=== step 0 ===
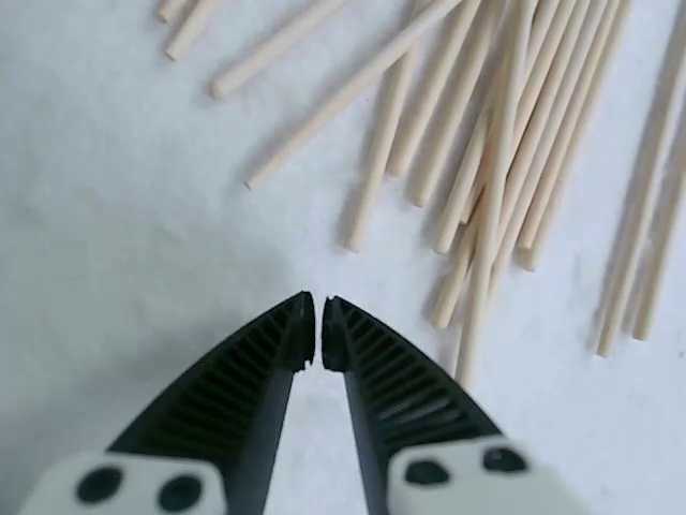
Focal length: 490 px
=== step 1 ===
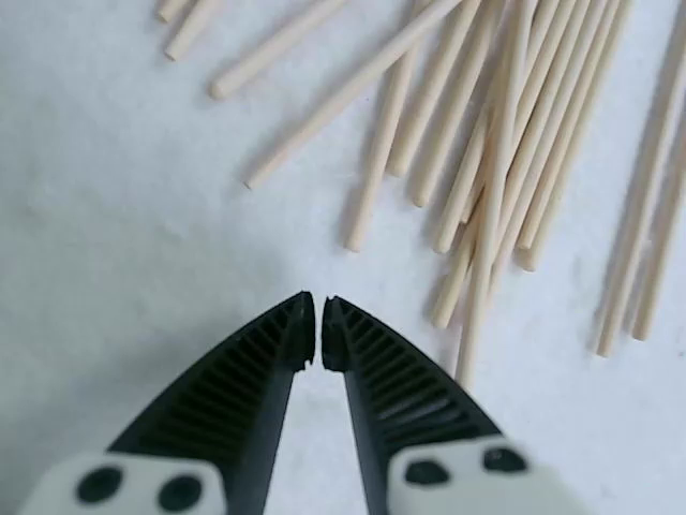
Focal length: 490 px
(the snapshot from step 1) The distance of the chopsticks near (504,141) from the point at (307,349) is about 99 millimetres.
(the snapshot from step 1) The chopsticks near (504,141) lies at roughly 167 millimetres from the camera.
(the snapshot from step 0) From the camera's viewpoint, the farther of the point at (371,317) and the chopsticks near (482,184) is the chopsticks near (482,184).
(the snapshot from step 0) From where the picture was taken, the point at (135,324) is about 139 millimetres away.
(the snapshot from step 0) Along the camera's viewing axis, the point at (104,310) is 136 millimetres out.
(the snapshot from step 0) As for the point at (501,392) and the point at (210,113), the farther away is the point at (501,392).
